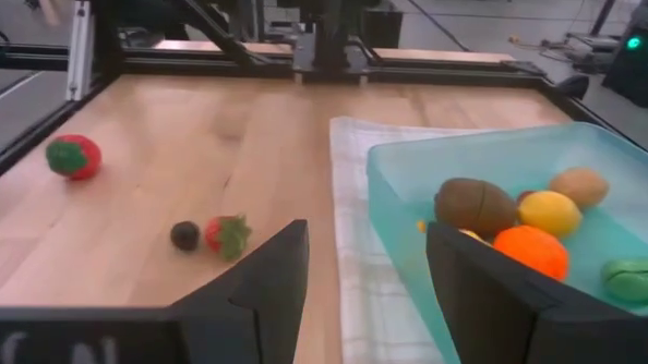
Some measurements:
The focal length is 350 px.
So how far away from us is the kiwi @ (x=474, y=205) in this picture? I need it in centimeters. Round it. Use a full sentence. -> The camera is separated from the kiwi @ (x=474, y=205) by 28 centimeters.
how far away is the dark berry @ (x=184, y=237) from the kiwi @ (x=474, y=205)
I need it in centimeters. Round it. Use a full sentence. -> Measured in 3D, the distance from the kiwi @ (x=474, y=205) to the dark berry @ (x=184, y=237) is 24 centimeters.
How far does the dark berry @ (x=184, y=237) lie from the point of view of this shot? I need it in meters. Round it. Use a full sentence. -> From the viewpoint of this photo, the dark berry @ (x=184, y=237) is 0.29 meters away.
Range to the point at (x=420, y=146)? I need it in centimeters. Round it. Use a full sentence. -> Seen from the camera, the point at (x=420, y=146) lies at a depth of 31 centimeters.
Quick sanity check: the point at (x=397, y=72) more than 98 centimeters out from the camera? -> No
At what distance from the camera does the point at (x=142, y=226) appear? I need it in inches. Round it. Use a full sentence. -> The point at (x=142, y=226) is at a depth of 12 inches.
